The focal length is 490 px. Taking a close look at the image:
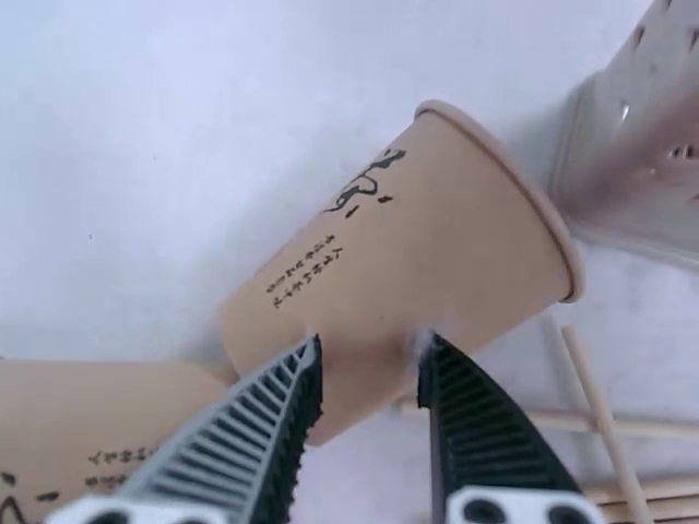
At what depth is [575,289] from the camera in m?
0.12

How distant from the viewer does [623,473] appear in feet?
0.55

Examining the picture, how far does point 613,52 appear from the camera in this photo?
0.682 ft

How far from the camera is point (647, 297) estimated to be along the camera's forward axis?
18.2cm

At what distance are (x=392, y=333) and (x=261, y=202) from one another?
3.62 inches

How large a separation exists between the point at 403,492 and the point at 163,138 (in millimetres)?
166

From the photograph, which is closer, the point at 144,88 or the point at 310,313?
the point at 310,313

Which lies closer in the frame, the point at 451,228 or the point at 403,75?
the point at 451,228

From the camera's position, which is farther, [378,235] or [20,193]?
[20,193]

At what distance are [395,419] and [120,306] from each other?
112mm

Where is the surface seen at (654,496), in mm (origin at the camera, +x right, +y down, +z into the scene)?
(102, 79, 165)

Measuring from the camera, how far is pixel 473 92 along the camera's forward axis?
0.21 metres

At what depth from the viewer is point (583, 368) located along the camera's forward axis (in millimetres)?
176

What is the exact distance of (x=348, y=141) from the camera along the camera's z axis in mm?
203

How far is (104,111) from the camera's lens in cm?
21.0

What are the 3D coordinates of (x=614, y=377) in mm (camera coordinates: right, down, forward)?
(94, 41, 176)

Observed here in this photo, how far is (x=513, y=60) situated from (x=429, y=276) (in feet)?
0.43

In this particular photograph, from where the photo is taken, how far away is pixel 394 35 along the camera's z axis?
21.5cm

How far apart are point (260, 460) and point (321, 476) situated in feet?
0.31

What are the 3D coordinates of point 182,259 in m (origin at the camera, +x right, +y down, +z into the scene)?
(-0.065, -0.001, 0.193)

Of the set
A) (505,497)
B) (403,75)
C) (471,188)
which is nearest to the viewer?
(505,497)

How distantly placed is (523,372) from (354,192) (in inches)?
3.73

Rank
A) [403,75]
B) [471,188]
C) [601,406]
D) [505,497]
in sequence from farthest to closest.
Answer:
[403,75] → [601,406] → [471,188] → [505,497]
